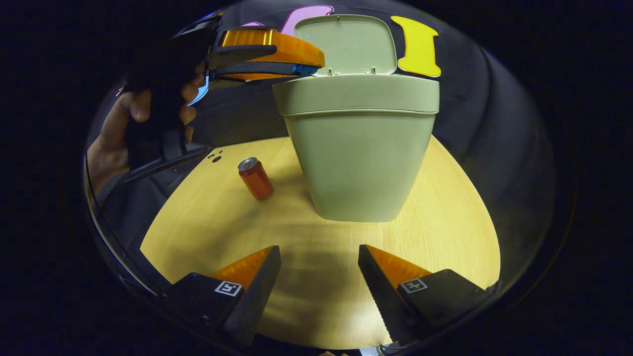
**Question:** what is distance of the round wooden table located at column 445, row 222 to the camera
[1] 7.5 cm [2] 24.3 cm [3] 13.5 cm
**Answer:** 2

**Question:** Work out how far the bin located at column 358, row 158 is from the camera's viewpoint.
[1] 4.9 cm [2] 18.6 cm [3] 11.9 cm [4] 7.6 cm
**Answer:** 2

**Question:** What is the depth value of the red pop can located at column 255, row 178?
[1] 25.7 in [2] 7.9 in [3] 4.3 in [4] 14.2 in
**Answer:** 4

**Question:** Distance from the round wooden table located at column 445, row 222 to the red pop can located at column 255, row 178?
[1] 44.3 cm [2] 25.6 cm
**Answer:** 1

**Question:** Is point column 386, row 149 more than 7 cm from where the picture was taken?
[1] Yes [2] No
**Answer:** 1

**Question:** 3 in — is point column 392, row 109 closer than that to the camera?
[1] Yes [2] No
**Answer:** 2

